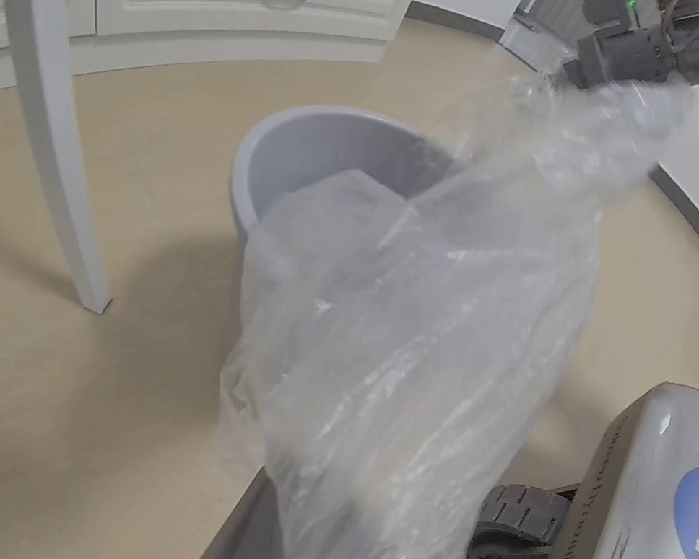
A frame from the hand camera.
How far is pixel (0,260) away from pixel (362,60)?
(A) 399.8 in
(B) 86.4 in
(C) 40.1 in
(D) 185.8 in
(C) 40.1 in

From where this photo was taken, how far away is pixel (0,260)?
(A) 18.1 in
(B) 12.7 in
(B) 12.7 in

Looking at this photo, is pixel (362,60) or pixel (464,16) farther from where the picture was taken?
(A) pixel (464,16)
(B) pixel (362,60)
(A) pixel (464,16)

